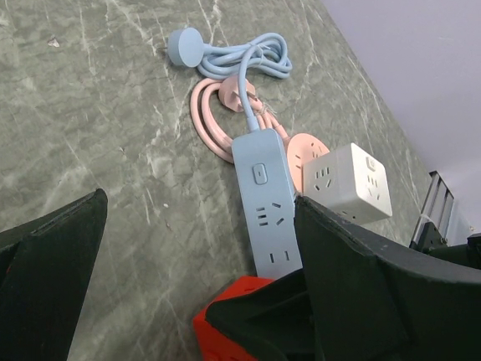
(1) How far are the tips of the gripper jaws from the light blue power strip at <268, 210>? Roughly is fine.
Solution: 14 centimeters
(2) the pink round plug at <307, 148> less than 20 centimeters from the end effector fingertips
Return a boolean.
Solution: false
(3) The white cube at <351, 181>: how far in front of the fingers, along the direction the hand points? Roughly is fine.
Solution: 9 centimeters
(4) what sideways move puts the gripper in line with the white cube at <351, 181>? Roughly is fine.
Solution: 13 centimeters to the right
